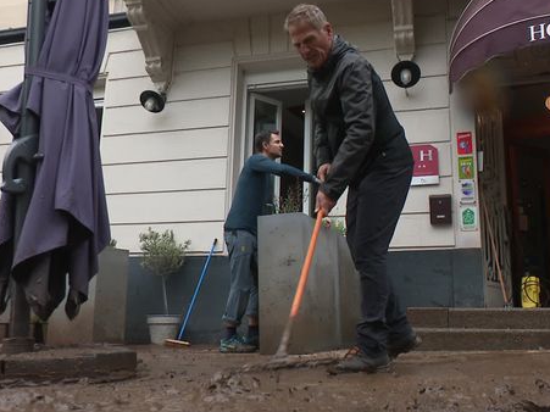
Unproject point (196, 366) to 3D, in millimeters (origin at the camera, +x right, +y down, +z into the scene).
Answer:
(-511, 1053, 3928)

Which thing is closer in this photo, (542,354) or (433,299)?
(542,354)

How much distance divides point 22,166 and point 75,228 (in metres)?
0.46

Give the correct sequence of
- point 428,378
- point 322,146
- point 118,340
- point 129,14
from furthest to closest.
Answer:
1. point 129,14
2. point 118,340
3. point 322,146
4. point 428,378

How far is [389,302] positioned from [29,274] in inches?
77.5

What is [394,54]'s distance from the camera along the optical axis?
6.72 metres

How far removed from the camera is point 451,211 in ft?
20.0

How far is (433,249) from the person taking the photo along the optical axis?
6121 millimetres

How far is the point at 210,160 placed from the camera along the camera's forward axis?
7.14 metres

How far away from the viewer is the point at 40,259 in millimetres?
3293

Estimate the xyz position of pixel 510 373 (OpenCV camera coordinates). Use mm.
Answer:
(1143, 814, 2831)

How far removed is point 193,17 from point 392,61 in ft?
8.47

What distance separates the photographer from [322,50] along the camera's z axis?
3077 mm

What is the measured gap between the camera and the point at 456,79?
225 inches

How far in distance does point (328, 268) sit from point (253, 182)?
1266 mm

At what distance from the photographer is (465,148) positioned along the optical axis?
20.4 feet

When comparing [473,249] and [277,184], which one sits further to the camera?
[277,184]

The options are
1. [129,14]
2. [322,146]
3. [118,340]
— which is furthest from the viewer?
[129,14]

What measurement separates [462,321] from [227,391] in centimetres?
299

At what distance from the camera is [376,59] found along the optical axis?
678 cm

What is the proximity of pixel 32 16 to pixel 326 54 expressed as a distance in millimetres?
1905

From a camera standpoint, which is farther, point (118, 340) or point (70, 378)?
point (118, 340)

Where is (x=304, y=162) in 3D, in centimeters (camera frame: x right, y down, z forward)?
(36, -53, 732)
